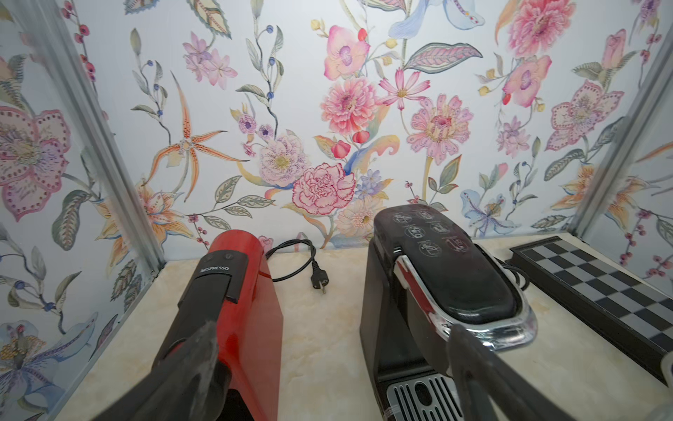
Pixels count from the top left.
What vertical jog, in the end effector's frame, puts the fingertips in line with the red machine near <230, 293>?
down by 0.110 m

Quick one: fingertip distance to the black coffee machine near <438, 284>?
roughly 0.154 m

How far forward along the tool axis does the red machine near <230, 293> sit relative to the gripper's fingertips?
roughly 0.129 m

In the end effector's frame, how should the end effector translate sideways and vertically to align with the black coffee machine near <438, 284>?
right by 0.096 m / down by 0.069 m

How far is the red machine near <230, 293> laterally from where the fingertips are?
left by 0.114 m

